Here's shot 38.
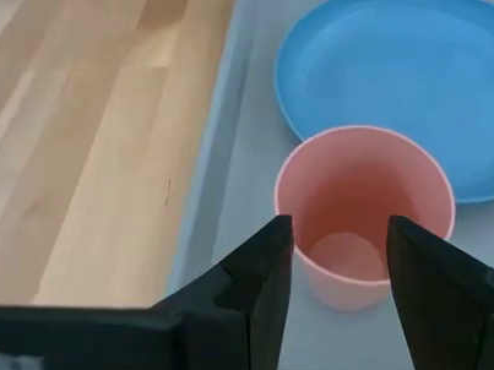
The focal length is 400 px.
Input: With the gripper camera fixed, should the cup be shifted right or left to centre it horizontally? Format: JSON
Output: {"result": "left"}
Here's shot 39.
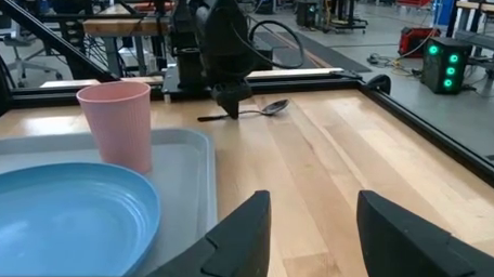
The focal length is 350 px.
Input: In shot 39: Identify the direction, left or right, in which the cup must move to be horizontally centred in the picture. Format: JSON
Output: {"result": "right"}
